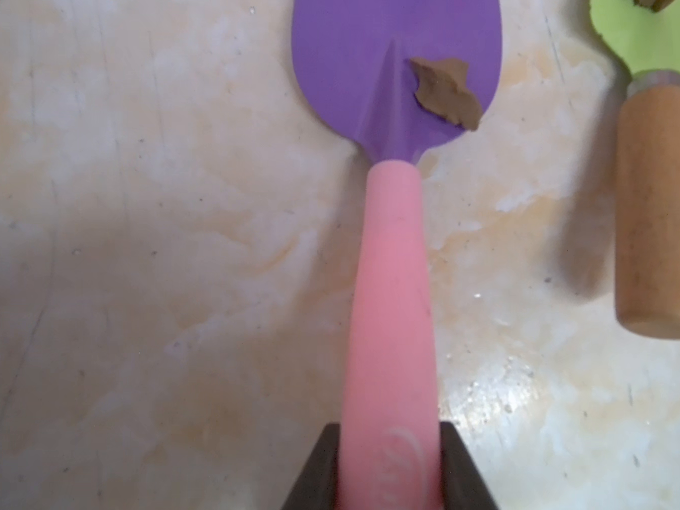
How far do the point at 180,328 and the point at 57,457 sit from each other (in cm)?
4.8

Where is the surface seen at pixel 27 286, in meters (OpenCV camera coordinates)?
(-0.096, 0.009, 0.121)

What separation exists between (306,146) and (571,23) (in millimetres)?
117

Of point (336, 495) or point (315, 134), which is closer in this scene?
point (336, 495)

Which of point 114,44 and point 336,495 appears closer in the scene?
point 336,495

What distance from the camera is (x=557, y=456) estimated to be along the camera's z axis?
0.369ft

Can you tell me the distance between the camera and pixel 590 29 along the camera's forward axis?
0.125 meters

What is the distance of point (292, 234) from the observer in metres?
0.120

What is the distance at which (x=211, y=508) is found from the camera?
0.375 feet

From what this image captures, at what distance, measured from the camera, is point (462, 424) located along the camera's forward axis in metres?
0.114

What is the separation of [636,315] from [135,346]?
0.154 m

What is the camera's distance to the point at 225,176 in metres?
0.122

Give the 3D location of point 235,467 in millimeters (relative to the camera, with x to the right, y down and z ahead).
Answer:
(-32, 63, 115)

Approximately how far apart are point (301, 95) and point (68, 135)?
0.250ft

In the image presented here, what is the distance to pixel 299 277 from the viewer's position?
119mm

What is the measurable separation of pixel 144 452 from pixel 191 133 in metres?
0.097

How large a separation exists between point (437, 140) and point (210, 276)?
89mm

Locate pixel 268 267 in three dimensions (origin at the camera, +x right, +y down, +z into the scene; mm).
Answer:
(-23, 4, 120)

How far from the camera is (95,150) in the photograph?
124 millimetres

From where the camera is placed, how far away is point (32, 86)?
12.5 centimetres
